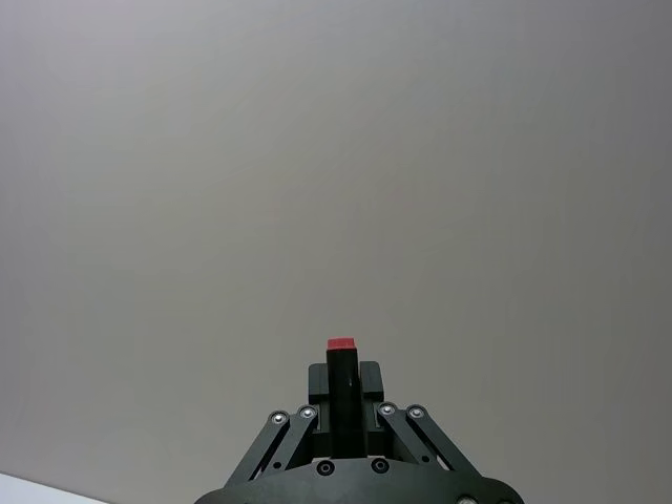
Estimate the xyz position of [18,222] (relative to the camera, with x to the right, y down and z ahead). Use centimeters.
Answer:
(-33.1, -3.1, 42.3)

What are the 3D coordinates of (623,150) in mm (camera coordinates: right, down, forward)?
(241, -86, 345)

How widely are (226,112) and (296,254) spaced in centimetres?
15.0

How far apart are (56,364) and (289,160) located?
0.348 meters

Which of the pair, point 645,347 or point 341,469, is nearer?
point 341,469

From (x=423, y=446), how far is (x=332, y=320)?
0.300 meters

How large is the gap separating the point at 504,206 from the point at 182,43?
33.2cm

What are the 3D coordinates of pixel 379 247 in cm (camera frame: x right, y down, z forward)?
(4.0, -0.5, 40.2)

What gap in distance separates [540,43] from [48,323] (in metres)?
0.554

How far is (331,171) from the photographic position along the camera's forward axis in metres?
0.388

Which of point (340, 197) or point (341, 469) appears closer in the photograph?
point (341, 469)

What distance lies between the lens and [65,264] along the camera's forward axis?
43.2cm

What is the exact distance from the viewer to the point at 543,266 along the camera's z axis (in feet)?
1.220

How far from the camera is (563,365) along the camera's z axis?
1.225ft

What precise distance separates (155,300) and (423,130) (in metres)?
0.320

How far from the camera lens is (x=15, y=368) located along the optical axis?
46.4 cm

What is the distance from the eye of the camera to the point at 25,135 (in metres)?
0.408

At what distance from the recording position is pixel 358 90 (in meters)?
0.368

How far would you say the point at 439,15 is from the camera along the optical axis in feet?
1.125

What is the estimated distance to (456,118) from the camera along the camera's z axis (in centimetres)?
36.6
